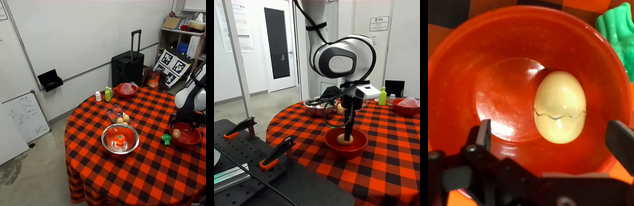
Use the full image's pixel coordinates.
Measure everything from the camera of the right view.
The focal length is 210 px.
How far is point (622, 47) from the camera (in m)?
0.157
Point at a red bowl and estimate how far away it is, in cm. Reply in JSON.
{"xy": [453, 85], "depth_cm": 18.3}
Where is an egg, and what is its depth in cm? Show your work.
Pixel: (560, 97)
Endpoints: (560, 71), (560, 143)
Size in pixels = 143 − 71 = 72 px
Physical size ≈ 6.2 cm
Depth = focal length × physical size ÷ size in pixels = 210 × 6.2 ÷ 72 = 18.1 cm
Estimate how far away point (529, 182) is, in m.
0.084
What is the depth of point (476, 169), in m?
0.102
